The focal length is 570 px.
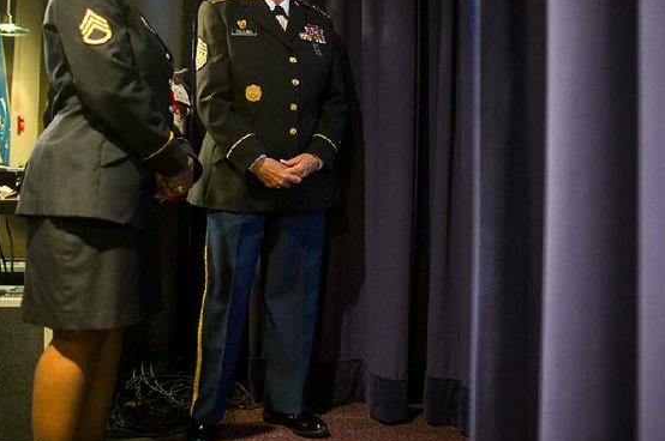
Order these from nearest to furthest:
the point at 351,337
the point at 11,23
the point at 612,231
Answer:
the point at 612,231, the point at 351,337, the point at 11,23

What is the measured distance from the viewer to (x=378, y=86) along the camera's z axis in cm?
187

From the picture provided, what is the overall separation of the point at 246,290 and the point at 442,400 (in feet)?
2.35

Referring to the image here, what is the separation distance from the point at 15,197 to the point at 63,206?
2.12 feet

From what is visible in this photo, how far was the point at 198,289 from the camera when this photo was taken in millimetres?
2103

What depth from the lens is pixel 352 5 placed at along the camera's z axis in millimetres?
1946

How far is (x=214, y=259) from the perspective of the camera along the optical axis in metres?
1.69

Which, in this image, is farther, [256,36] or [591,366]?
[256,36]

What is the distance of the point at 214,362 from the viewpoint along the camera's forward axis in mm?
1674

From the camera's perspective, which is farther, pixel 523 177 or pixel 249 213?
pixel 249 213

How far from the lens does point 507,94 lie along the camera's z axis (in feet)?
2.58

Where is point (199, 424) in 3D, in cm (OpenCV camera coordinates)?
(-37, 57, 165)

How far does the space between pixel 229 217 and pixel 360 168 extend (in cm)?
52

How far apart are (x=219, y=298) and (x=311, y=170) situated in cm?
46

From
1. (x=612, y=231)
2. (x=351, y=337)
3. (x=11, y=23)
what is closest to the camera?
(x=612, y=231)

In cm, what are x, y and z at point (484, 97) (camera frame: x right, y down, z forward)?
(21, -17, 80)

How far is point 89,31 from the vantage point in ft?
3.67

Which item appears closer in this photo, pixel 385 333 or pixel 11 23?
pixel 385 333

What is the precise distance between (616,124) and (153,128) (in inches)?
34.2

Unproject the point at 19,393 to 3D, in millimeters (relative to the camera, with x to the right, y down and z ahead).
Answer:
(-835, 461, 1550)

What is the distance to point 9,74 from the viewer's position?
13.2 ft

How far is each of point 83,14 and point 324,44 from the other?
32.1 inches

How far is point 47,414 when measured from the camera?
1193 mm
